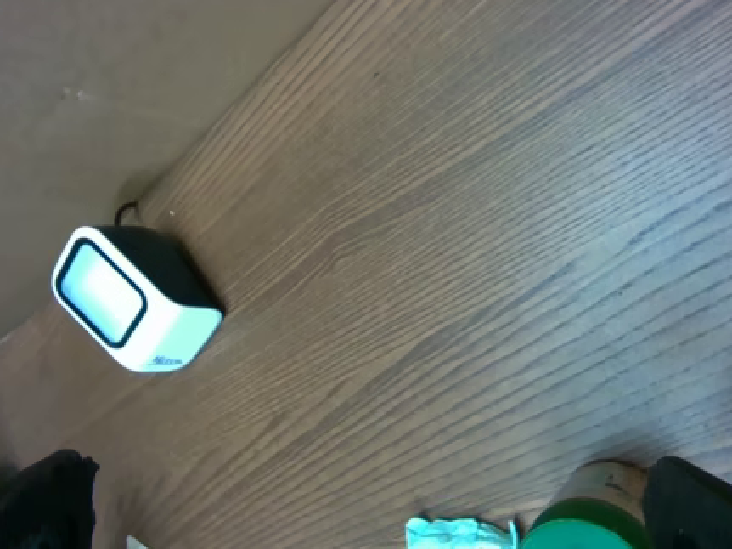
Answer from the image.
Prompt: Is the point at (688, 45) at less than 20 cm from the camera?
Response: No.

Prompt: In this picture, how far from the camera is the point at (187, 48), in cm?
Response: 40.2 cm.

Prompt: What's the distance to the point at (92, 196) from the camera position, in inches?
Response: 20.8 in.

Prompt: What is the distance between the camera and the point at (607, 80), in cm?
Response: 30.4 cm.

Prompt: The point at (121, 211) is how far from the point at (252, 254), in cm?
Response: 19.2 cm.

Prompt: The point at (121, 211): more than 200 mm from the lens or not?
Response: Yes.

